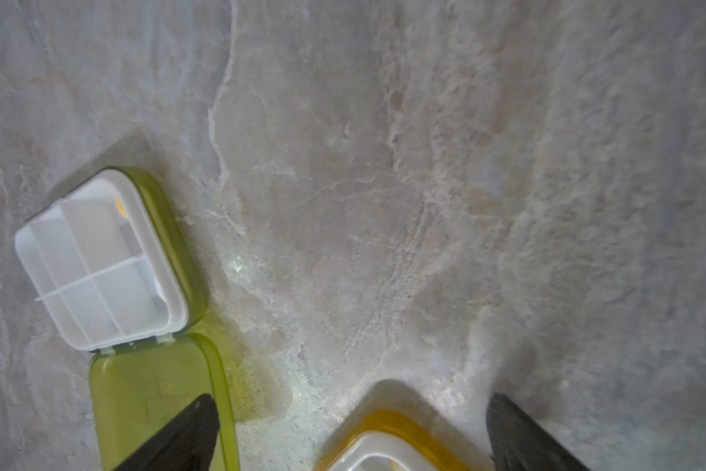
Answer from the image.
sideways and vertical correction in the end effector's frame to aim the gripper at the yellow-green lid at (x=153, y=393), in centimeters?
left 10.6 cm, then down 4.8 cm

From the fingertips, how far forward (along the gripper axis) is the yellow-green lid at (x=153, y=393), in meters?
approx. 0.041 m

